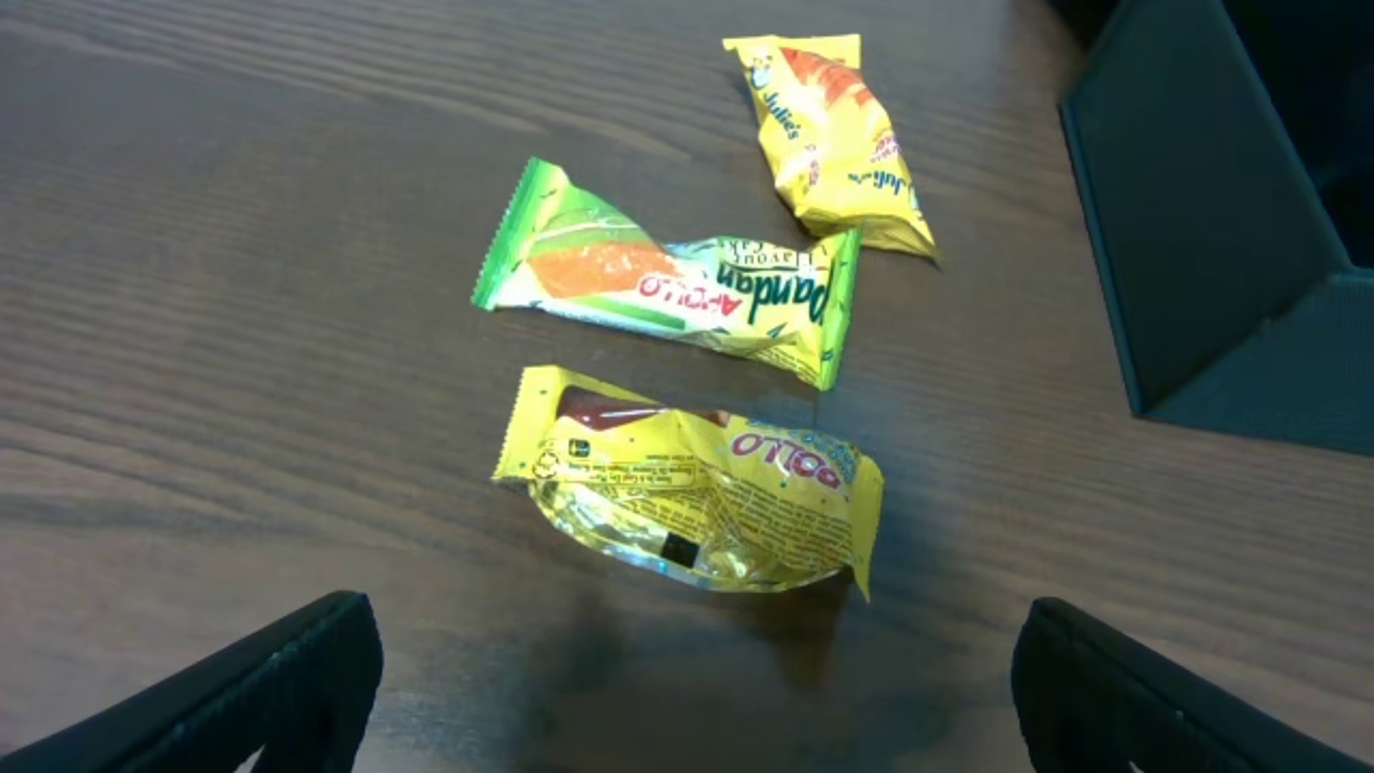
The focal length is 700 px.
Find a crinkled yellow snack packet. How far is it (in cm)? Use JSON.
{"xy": [726, 501], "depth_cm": 18.4}
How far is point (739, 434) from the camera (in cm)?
19.2
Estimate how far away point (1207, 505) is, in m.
0.225
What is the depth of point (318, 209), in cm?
25.5
